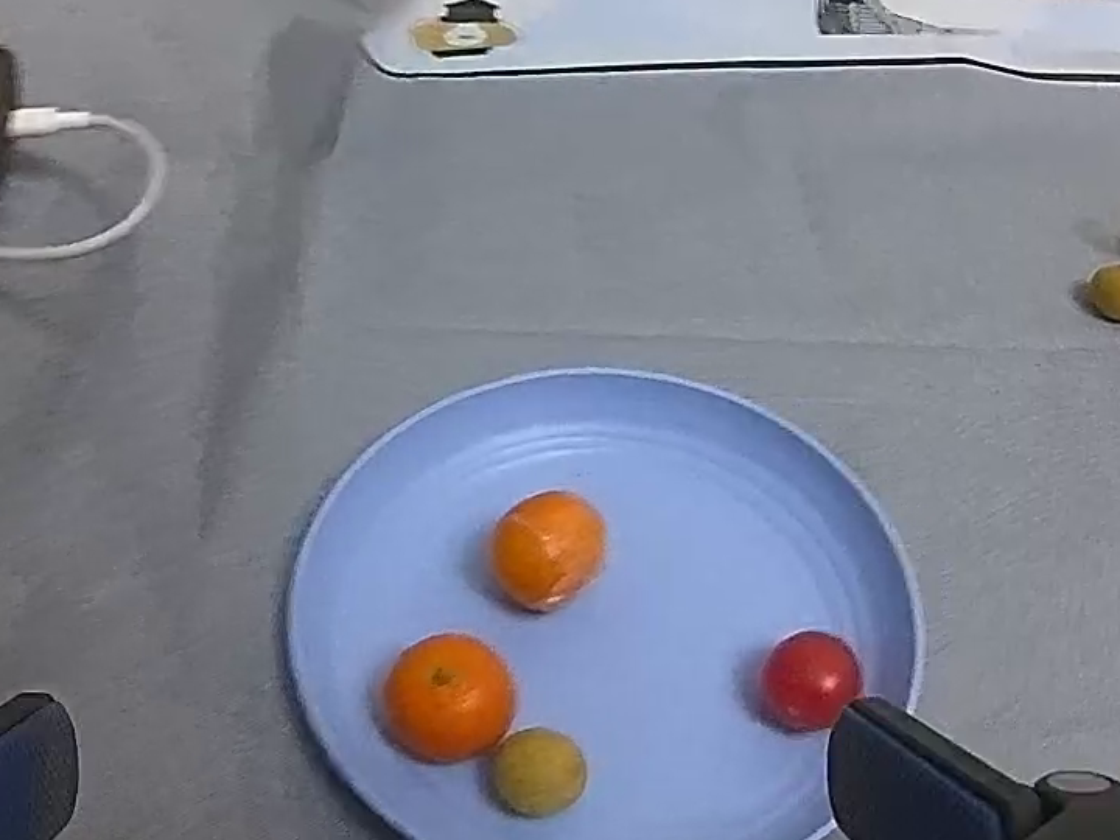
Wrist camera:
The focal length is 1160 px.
* **closest to lens, the orange at pixel (445,696) or the light blue plate:** The orange
* **the orange at pixel (445,696) width across:** 38 mm
* **estimated depth of the red tomato at pixel (808,675):** 333 mm
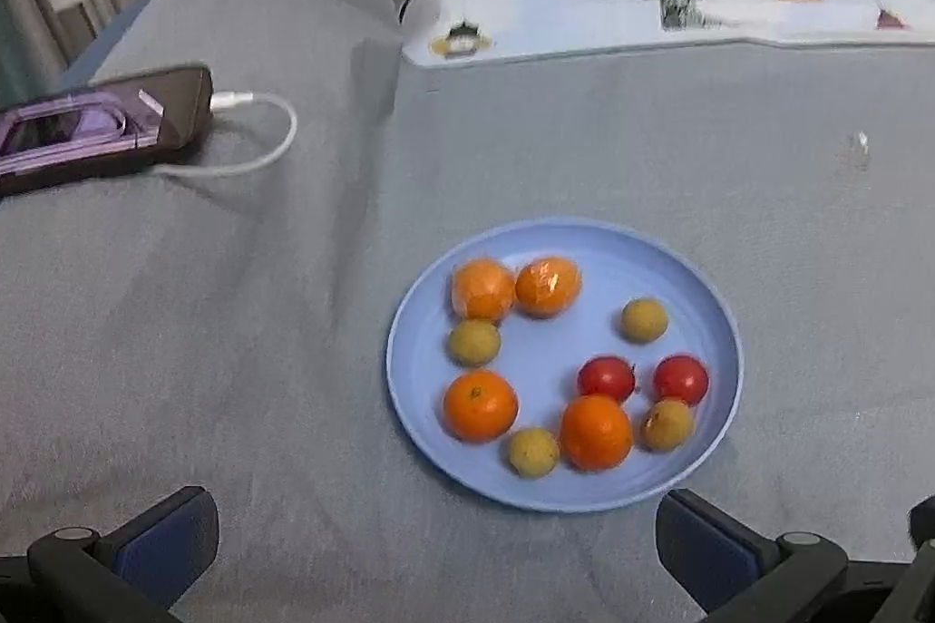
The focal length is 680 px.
* **closest to lens, the phone at pixel (110,128) or the small red tomato at pixel (679,377):** The phone
* **the light blue plate width across:** 198 mm
* **estimated depth of the light blue plate:** 389 mm
